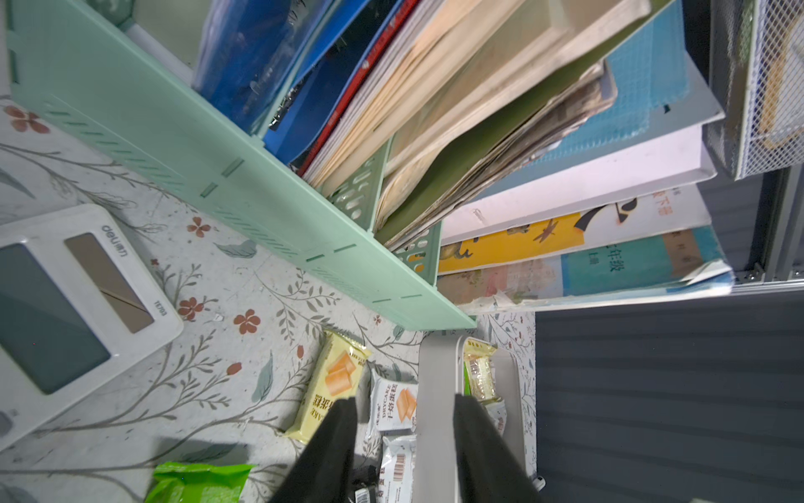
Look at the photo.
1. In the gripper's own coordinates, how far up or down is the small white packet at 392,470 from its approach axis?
Down 8.0 inches.
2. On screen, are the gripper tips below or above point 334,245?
Below.
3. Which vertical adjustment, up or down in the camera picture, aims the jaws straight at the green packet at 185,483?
Down.
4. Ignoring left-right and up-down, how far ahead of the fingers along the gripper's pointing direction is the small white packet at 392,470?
3.4 inches.
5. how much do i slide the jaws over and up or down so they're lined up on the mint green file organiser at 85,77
Left 5.2 inches and up 3.8 inches.
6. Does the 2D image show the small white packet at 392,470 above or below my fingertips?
Below.
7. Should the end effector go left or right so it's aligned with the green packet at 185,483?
Left.
